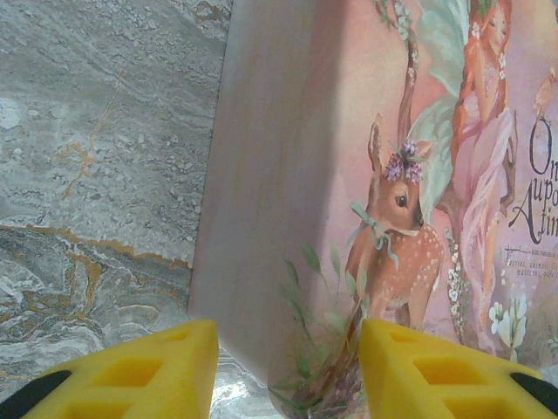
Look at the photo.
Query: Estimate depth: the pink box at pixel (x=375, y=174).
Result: 9.4 cm.
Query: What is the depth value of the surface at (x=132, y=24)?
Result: 13.6 cm.
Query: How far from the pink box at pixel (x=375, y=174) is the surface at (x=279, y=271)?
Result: 3.8 cm.
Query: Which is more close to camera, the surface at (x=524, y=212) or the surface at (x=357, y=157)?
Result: The surface at (x=357, y=157).
